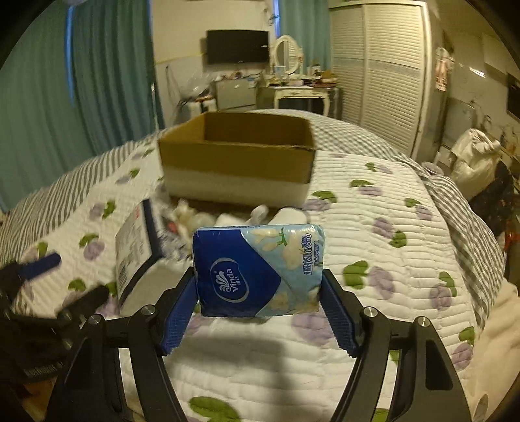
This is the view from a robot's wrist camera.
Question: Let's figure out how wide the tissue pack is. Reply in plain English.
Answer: For the tissue pack, the width is 66 millimeters.

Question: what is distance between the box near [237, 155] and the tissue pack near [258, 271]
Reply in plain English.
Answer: The direct distance between the box and the tissue pack works out to 173 millimeters.

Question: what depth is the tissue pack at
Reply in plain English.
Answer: In this image, the depth of the tissue pack is roughly 96 millimeters.

